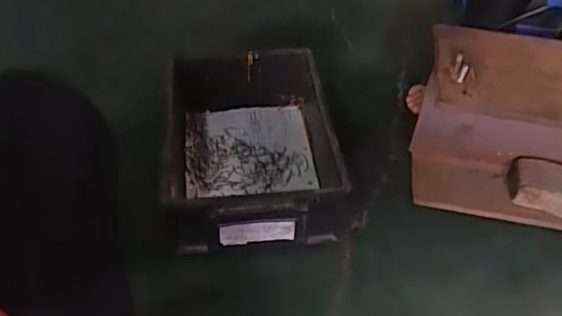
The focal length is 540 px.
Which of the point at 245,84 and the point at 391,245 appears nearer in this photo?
the point at 391,245

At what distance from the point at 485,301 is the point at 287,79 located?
0.468m

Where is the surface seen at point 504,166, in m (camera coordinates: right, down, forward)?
(0.361, 0.014, 0.897)

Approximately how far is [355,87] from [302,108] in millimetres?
147

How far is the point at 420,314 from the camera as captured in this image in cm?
71.7

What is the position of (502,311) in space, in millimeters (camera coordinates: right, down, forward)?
(293, 205, 737)

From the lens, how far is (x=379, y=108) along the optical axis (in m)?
1.095

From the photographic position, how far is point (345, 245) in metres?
0.775

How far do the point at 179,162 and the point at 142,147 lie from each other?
0.376 feet

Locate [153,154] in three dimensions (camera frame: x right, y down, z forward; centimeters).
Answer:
(-18.1, -0.5, 75.6)

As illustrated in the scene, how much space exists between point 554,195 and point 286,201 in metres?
0.418

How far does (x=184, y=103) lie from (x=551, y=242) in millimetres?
634

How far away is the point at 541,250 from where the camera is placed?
2.670 ft

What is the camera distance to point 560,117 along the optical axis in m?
0.741

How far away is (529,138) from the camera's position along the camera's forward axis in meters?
0.861

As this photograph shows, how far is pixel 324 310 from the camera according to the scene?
0.718 meters

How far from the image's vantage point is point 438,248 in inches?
31.01

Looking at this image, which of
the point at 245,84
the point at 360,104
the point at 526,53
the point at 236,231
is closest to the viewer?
the point at 236,231

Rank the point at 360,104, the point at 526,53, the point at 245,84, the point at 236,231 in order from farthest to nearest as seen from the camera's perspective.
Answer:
1. the point at 360,104
2. the point at 245,84
3. the point at 526,53
4. the point at 236,231

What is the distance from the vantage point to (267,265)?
2.491 ft

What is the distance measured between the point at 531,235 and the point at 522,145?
141 millimetres

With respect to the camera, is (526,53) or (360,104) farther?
(360,104)

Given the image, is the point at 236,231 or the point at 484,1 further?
the point at 484,1
